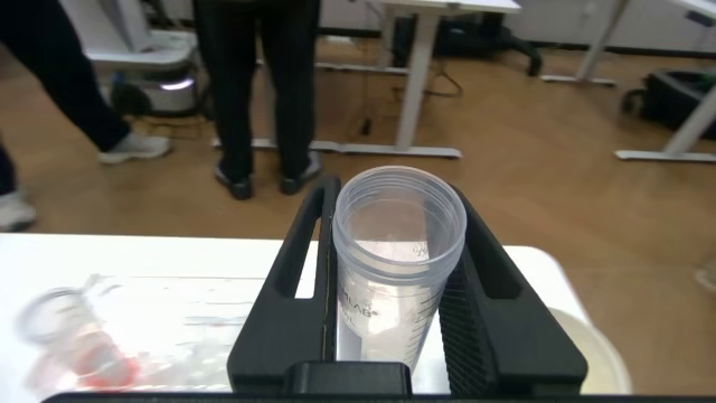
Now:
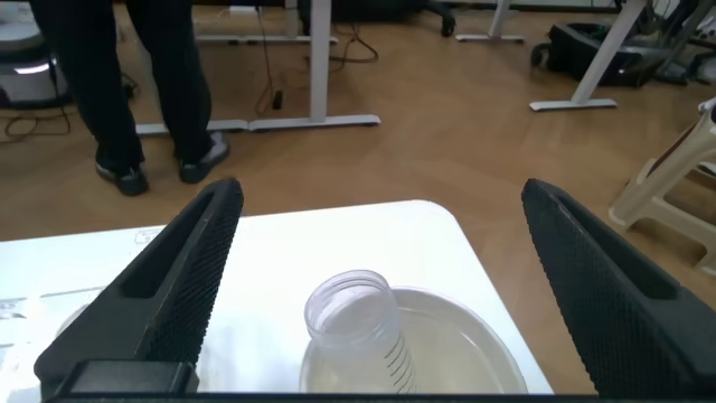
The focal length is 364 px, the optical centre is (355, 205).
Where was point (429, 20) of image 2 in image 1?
[514, 59]
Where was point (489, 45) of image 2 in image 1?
[576, 87]
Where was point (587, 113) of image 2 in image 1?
[682, 167]
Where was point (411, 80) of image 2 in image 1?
[493, 117]
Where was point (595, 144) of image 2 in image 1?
[688, 201]
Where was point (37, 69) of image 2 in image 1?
[177, 87]
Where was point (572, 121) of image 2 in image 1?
[662, 173]
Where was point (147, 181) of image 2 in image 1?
[252, 189]
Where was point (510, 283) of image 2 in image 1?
hidden
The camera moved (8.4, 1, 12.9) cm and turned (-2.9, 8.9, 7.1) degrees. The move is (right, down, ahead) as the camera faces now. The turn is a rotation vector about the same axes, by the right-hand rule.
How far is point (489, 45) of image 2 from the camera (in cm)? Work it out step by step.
Same point in image 1: (576, 87)
Lens distortion: small
Without the rotation = (576, 87) rotated by (2.9, -8.9, -7.1) degrees = (492, 54)
Shift in y = 54 − 45 = 9 px, too small to triangulate
Depth ≈ 258.1 cm
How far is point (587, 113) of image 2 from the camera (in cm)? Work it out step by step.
Same point in image 1: (682, 167)
Lens distortion: small
Without the rotation = (682, 167) rotated by (2.9, -8.9, -7.1) degrees = (587, 121)
Shift in y = 121 − 113 = 8 px, too small to triangulate
Depth ≈ 200.6 cm
